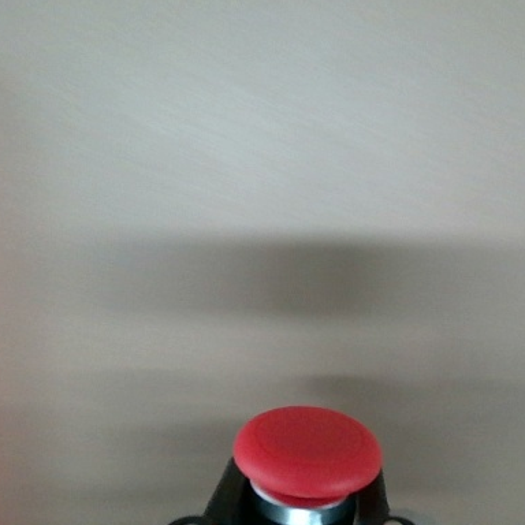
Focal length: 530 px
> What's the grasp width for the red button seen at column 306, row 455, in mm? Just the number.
35
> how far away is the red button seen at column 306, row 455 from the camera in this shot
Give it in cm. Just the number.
12.4
